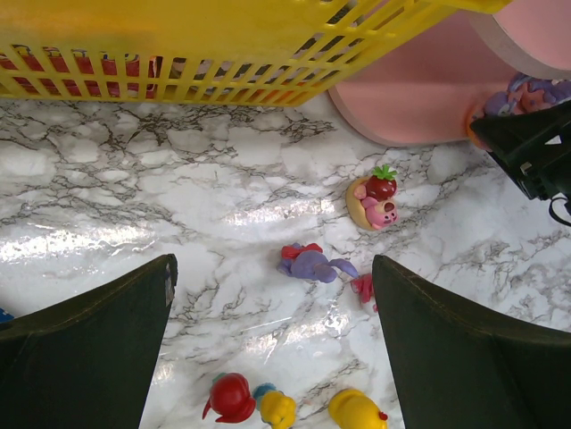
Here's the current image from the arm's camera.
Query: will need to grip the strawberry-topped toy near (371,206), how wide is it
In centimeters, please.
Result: 5.1
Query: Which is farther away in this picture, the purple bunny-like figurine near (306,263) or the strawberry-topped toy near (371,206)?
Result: strawberry-topped toy
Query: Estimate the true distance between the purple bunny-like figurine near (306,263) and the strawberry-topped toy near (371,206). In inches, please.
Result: 4.1
